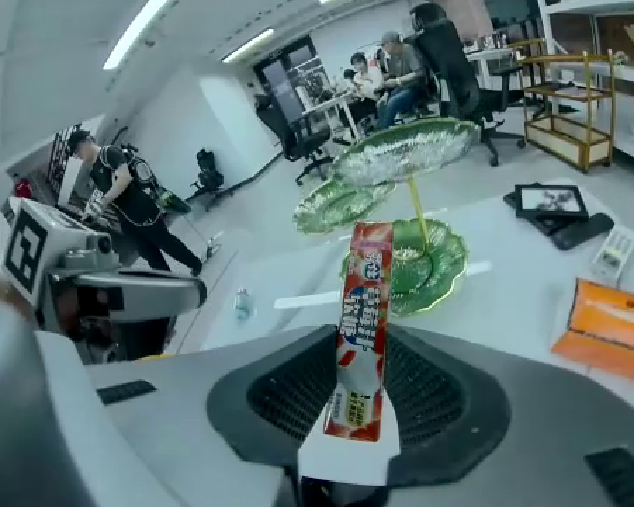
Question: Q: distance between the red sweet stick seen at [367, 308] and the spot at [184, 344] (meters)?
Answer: My estimate is 1.681 meters.

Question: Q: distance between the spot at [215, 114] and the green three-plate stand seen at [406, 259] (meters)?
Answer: My estimate is 4.579 meters.

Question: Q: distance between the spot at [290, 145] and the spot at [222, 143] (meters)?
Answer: My estimate is 2.361 meters.

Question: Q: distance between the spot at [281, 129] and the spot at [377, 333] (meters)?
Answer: My estimate is 2.557 meters.

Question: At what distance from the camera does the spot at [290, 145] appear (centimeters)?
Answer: It's roughly 229.8 centimeters from the lens.

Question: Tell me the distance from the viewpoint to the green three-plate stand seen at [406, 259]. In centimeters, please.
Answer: About 39.1 centimeters from the camera.

